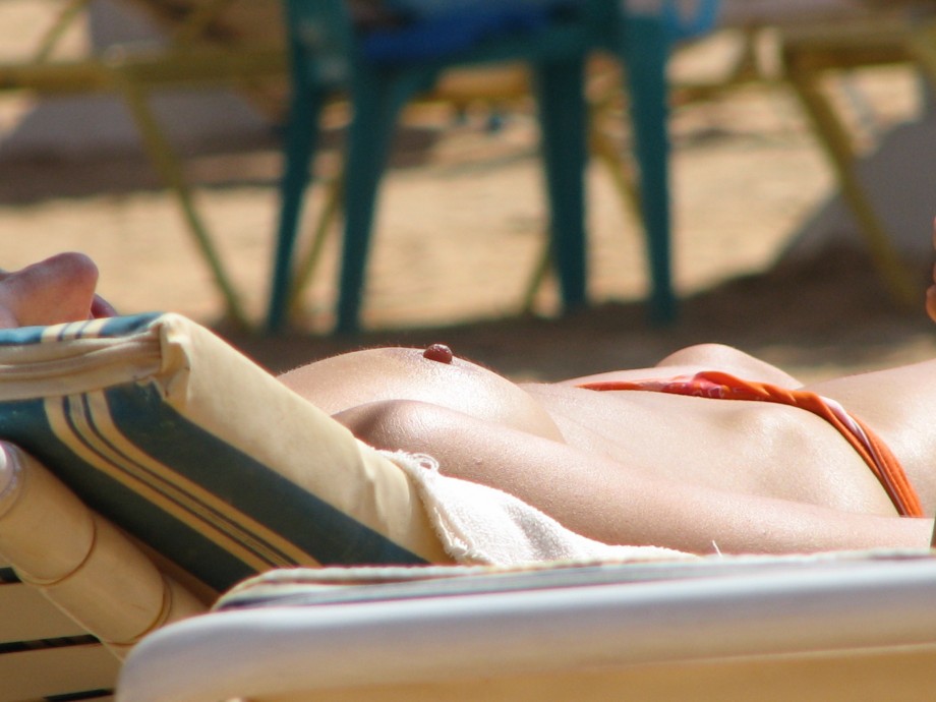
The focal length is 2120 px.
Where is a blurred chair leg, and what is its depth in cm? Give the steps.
Position in the image: (651, 150)
Edge pixels: (639, 15), (663, 320)
Span in pixels = √((663 − 639)² + (320 − 15)²) = 306 px
Actual span ≈ 42.0 cm
Distance from the camera = focal length × actual span ÷ span in pixels = 2120 × 42.0 ÷ 306 = 291.0 cm
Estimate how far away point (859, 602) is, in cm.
86.8
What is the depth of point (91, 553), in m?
0.988
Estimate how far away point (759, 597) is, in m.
0.867
